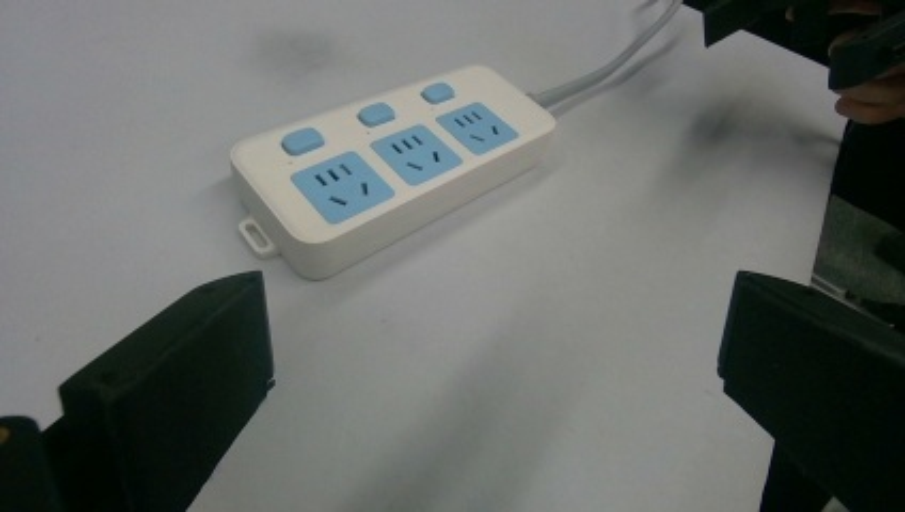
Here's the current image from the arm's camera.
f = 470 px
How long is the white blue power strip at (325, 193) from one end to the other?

around 173 mm

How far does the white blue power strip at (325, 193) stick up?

I'd say 30 mm.

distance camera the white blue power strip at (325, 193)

The depth is 203 mm.

